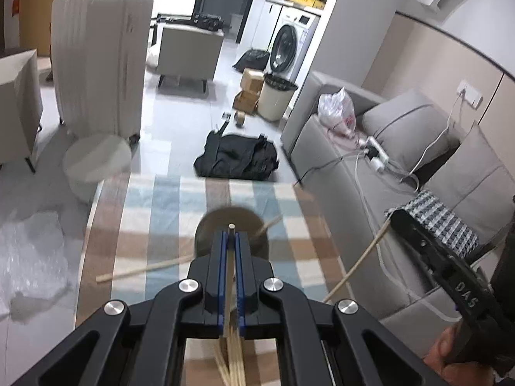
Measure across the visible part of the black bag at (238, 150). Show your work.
Actual size: about 35.4 cm
Edge pixels: (205, 148), (276, 153)
Size in pixels = sqrt((276 - 205)^2 + (153 - 148)^2) = 71 px
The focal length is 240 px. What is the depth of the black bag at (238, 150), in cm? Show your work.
Depth = focal length * actual size / size in pixels = 240 * 35.4 / 71 = 119.7 cm
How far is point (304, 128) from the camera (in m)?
1.17
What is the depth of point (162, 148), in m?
1.18
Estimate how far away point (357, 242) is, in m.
0.73
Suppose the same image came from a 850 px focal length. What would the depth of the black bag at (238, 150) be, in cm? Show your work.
Depth = focal length * actual size / size in pixels = 850 * 35.4 / 71 = 423.8 cm
